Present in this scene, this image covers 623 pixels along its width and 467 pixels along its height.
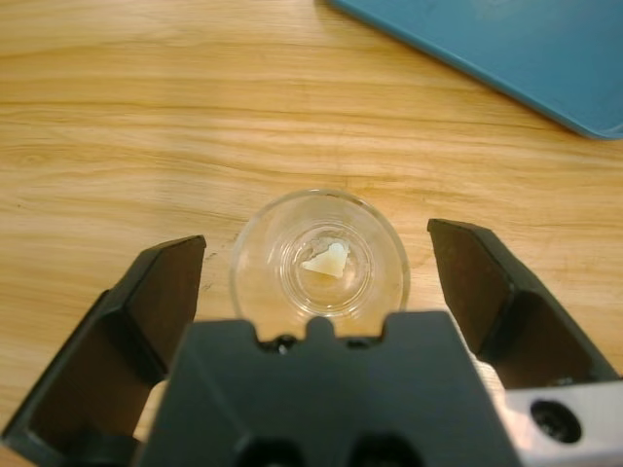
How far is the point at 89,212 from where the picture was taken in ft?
0.711

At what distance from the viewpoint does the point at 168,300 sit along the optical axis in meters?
0.088

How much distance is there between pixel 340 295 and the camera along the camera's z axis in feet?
0.639

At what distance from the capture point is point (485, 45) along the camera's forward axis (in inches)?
7.14

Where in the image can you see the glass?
(320, 266)

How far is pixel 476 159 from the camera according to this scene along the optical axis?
18.7 centimetres

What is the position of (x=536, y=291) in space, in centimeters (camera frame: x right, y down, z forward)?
(5.3, 0.9, 6.9)

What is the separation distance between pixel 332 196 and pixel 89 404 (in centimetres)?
16.3

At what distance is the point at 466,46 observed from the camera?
0.599ft

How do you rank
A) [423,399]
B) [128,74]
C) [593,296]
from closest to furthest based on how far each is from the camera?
[423,399] → [593,296] → [128,74]

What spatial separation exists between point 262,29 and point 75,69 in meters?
0.148

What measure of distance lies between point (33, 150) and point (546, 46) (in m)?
0.374

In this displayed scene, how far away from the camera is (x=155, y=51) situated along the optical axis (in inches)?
8.13

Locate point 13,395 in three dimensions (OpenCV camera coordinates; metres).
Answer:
(-0.258, 0.121, 0.232)

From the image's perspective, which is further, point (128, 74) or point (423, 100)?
point (128, 74)

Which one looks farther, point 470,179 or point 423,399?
point 470,179

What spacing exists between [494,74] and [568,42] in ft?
0.180

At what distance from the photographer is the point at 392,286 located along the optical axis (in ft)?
0.632
